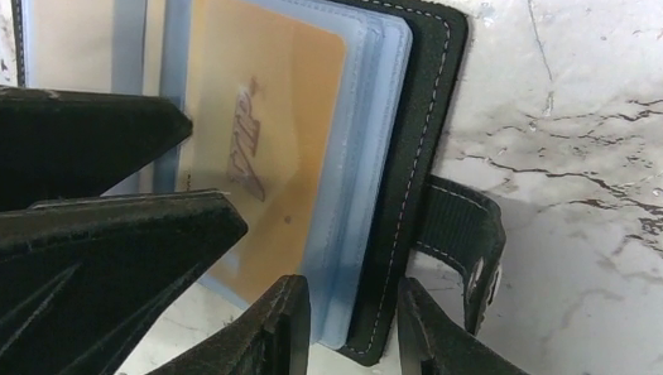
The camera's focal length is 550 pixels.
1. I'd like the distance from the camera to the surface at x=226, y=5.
around 15.1 cm
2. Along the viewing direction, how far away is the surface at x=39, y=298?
around 11.3 cm
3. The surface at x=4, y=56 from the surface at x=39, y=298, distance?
around 14.3 cm
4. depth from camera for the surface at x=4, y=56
around 21.8 cm
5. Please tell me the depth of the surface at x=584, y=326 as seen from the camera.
around 13.2 cm
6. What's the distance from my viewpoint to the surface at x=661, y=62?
around 11.1 cm
